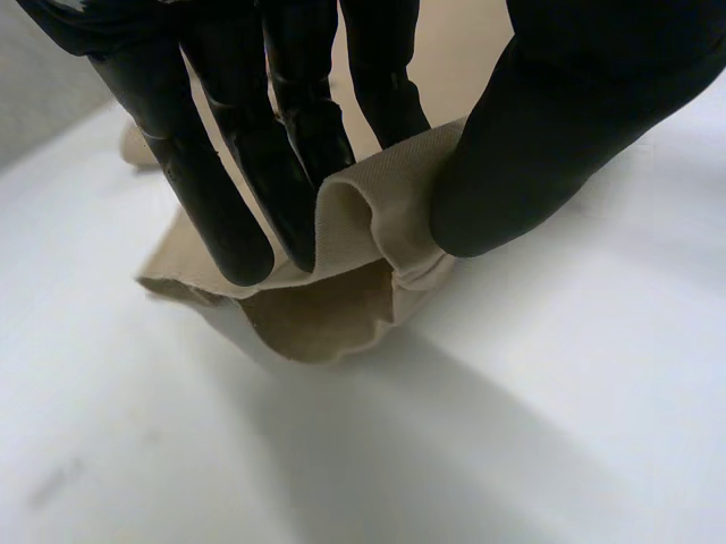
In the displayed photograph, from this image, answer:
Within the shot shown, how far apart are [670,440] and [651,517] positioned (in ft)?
0.088

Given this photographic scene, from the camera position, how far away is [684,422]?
15.2cm

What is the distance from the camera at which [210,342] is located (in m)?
0.240

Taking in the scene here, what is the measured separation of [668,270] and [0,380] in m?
0.369

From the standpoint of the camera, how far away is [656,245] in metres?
0.199

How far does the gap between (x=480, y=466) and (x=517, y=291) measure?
0.079 meters

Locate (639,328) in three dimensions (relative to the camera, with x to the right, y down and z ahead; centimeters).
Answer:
(11.0, 2.1, 17.6)

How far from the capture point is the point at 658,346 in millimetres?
170

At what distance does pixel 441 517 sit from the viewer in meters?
0.152

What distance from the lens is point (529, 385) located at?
0.564 feet

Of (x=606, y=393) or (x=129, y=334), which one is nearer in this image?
(x=606, y=393)

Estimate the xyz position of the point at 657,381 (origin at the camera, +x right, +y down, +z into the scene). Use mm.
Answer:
(108, 39, 162)

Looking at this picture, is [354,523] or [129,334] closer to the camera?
[354,523]

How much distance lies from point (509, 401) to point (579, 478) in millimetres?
34

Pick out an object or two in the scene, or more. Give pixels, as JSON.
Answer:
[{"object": "shorts", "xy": [374, 238]}]

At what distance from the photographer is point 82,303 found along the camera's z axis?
12.25 inches

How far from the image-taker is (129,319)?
0.277 metres
